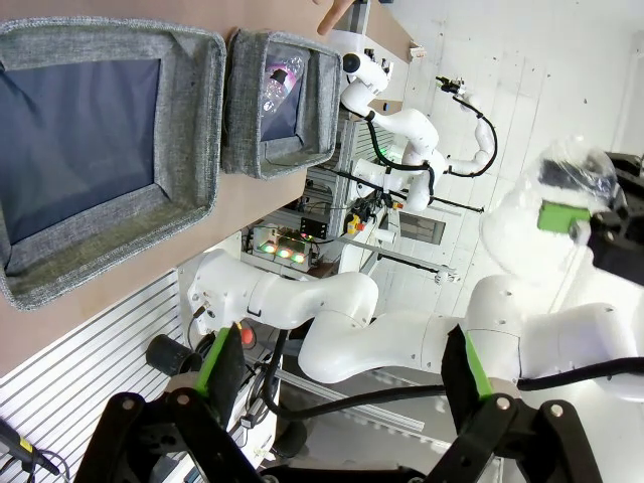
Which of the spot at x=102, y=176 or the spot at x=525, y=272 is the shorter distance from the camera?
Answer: the spot at x=525, y=272
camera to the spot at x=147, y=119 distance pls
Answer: 372 mm
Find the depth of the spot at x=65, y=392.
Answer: 491 mm
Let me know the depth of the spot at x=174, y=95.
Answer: 387 mm
